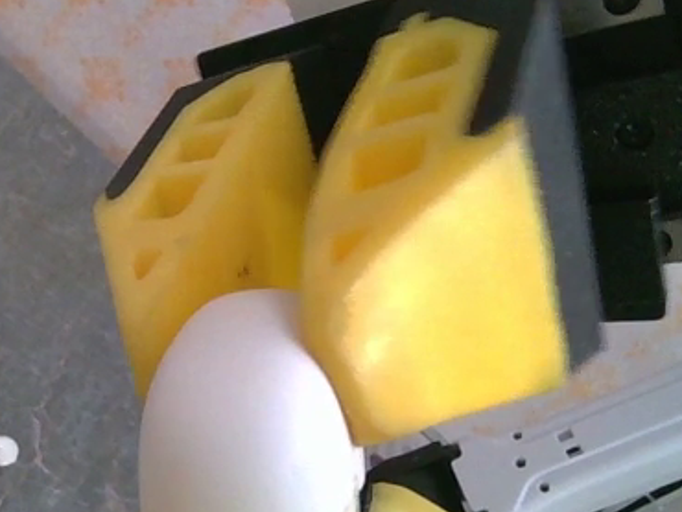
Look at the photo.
Measure point (395, 314) to point (354, 354), straight line. (Unit: centimeters) Tell me briefly.
Answer: Point (395, 314) and point (354, 354) sit about 0.7 centimeters from each other.
Camera distance of point (32, 242), in centimeters? Tell me briefly.
Answer: Point (32, 242) has a depth from the camera of 53.7 centimeters.
How far is it from point (524, 247) over to point (352, 17), in centimeters? Tell me briefly.
Answer: Going straight from point (524, 247) to point (352, 17) covers 7.3 centimeters.
I need to know if point (524, 247) is closer than 10 centimeters to the camera. (yes/no)
Answer: Yes.
I want to know how far point (395, 314) is from the camera. (Unit: centimeters) Tell me briefly.
Answer: From where the picture was taken, point (395, 314) is about 7.8 centimeters away.
Distance from camera to point (352, 17) minus distance to point (354, 354): what is it, in centimeters? Tell me briefly.
Answer: Point (352, 17) is more remote from the camera than point (354, 354) by 6.6 centimeters.
How much farther off is point (218, 245) than point (212, 455), in centimeters? Tell me briefly.
Answer: The range offset of point (218, 245) beyond point (212, 455) is 3.0 centimeters.
what is distance between point (32, 242) and point (212, 455)
(Unit: centimeters) Tell me briefly.
Answer: The real-world distance between point (32, 242) and point (212, 455) is approximately 52.3 centimeters.
